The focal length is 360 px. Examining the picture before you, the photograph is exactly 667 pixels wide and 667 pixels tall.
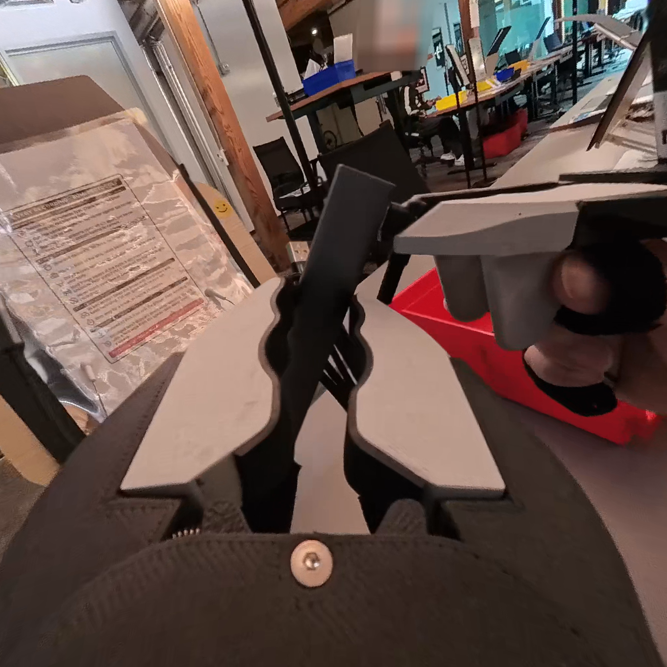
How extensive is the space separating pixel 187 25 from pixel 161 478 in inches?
133.08

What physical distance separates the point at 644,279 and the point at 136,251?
43.9 centimetres

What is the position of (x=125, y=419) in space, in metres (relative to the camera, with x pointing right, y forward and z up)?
(-0.045, 0.076, -0.018)

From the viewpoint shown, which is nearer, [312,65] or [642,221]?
[642,221]

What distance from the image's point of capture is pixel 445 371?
0.294 feet

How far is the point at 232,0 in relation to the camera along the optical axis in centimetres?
445.1

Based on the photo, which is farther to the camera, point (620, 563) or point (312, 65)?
point (312, 65)

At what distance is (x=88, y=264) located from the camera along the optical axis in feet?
1.213

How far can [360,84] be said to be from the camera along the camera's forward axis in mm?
2229

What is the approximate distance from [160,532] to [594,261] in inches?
5.70

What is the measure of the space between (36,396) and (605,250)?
1.451 feet

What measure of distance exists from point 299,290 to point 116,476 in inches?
3.19

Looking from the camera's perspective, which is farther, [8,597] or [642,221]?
[642,221]

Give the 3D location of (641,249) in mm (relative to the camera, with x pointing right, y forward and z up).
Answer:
(104, 124, 29)

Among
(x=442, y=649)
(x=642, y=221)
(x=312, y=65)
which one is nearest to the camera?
(x=442, y=649)

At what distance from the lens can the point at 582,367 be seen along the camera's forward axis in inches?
6.57

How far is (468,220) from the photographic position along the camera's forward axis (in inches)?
4.60

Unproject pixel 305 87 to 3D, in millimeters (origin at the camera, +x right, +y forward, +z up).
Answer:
(-189, 2234, 1614)

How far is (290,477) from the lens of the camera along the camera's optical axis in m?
0.377

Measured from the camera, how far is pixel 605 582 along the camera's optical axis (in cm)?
5.5

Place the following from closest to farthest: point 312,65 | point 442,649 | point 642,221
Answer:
point 442,649 → point 642,221 → point 312,65

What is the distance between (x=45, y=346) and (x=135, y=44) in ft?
14.435

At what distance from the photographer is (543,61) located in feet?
13.795
